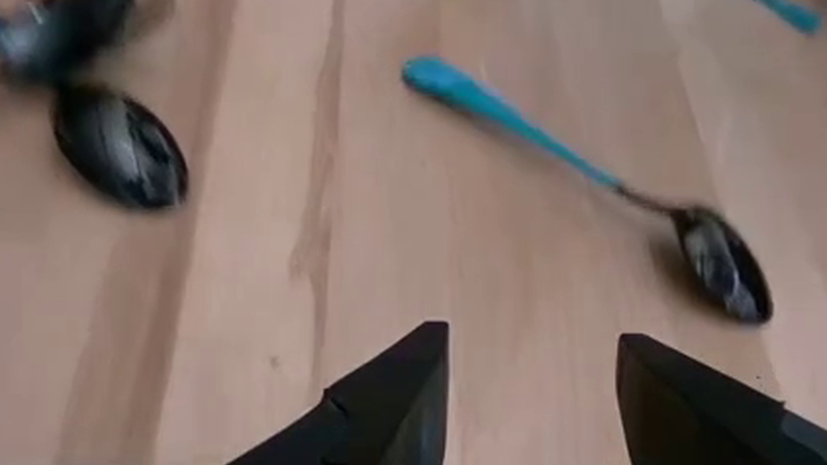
To avoid the dark spoon located at 118,148, the gripper should sidestep right.
The photo shows the light-blue handle located at 432,75, relative to the dark spoon located at 118,148, on the right.
The vertical direction in the image that takes the gripper away from the light-blue handle located at 432,75 is down.
The vertical direction in the picture that takes the dark spoon located at 118,148 to the light-blue handle located at 432,75 is up.
